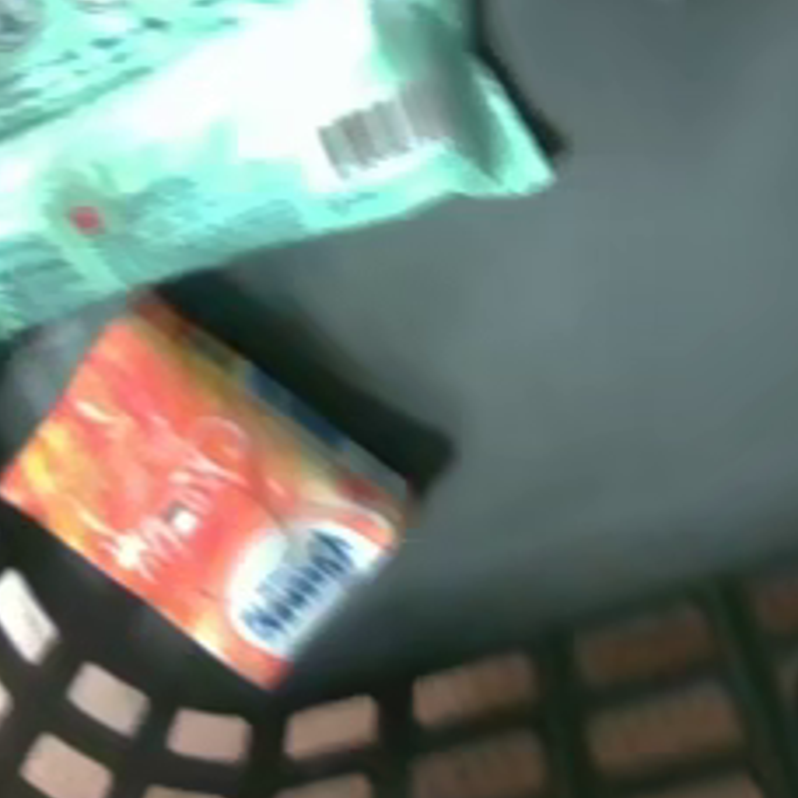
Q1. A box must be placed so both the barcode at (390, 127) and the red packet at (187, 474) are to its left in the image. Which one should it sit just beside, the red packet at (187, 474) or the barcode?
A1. the barcode

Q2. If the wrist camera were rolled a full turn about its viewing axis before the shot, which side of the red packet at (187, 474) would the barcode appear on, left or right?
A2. right

